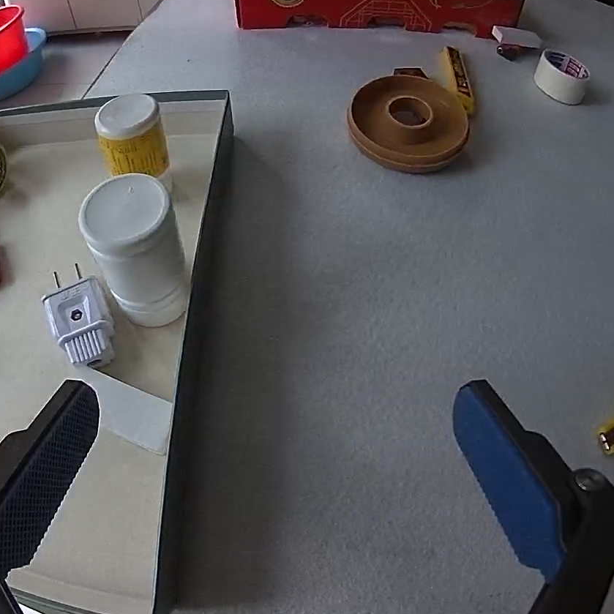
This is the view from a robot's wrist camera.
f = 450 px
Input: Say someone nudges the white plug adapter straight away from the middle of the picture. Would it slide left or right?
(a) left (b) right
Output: (a)
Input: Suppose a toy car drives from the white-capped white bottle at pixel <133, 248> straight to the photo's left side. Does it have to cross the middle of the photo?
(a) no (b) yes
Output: (a)
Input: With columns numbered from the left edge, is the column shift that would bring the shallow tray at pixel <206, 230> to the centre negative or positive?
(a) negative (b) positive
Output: (b)
